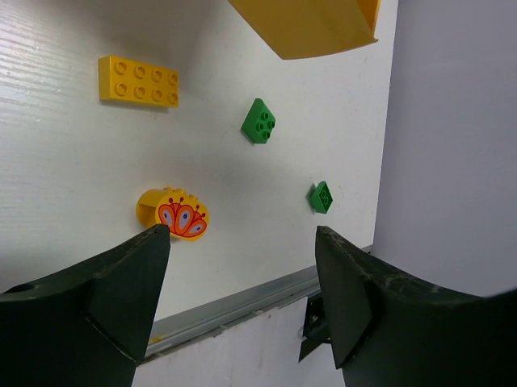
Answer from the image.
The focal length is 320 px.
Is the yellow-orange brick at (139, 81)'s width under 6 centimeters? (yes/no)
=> yes
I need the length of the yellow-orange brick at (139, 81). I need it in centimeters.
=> 6.6 centimeters
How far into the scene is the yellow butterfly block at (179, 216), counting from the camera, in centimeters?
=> 28.9 centimeters
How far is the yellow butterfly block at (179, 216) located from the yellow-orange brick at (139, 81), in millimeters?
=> 119 millimeters
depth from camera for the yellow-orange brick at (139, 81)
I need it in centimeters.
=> 25.6 centimeters
